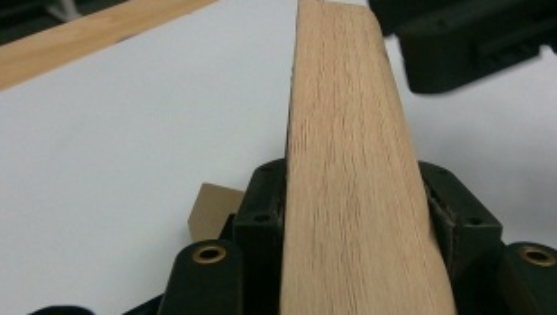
lens-to-spot at pixel <390, 9> distance (millimeters)	137
more remote of the spot at pixel <6, 310> and the spot at pixel <179, 90>	spot at pixel <179, 90>
3D distance between the spot at pixel <148, 285> and the spot at pixel <390, 9> (millimeters)	159
distance from the spot at pixel <518, 126> to the spot at pixel <6, 310> (millimeters)	339
far object the spot at pixel <525, 44> vs the spot at pixel <231, 110>	spot at pixel <231, 110>
the spot at pixel <231, 110> to the spot at pixel <525, 44> straight line (millimeters)	207
